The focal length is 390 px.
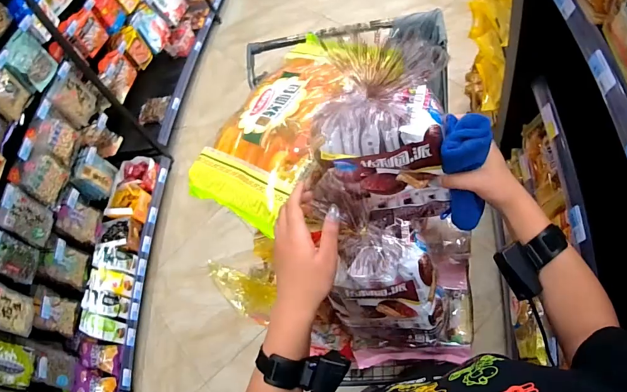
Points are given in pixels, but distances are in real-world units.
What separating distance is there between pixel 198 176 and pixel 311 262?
29.5 centimetres

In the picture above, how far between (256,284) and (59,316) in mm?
1361

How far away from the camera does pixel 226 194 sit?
573mm

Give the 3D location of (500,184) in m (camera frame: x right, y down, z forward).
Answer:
(0.221, -0.011, 0.423)

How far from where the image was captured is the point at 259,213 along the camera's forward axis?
1.724ft

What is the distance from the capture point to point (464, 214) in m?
0.460

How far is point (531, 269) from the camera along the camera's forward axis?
1.284 ft

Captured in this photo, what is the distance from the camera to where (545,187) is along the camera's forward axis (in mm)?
905

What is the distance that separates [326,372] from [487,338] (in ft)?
3.454

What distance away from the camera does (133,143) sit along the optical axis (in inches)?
72.88

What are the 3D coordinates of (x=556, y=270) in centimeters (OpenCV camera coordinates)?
(27.2, 9.1, 37.3)

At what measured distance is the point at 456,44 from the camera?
204.1 centimetres

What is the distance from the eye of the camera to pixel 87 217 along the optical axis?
161.3cm

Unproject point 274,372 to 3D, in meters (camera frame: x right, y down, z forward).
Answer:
(-0.044, 0.191, 0.389)

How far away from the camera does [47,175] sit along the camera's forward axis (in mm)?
1316
